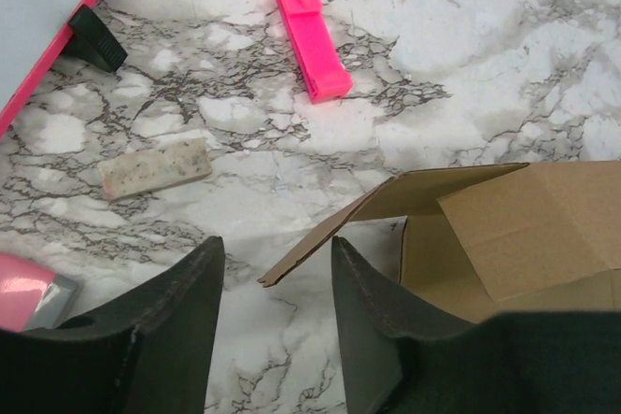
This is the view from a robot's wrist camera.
**Question:** Please say whether the cardboard located at (524, 235) appears left or right of the small beige speckled bar in the photo.
**Answer:** right

**Question:** Tell me whether the small beige speckled bar needs to go down or up in the image to reach the cardboard located at (524, 235).
**Answer:** down

**Question:** Would a 4.1 cm advance along the gripper axis leave the fingertips short of the level of the small beige speckled bar? Yes or no?
**Answer:** Yes.

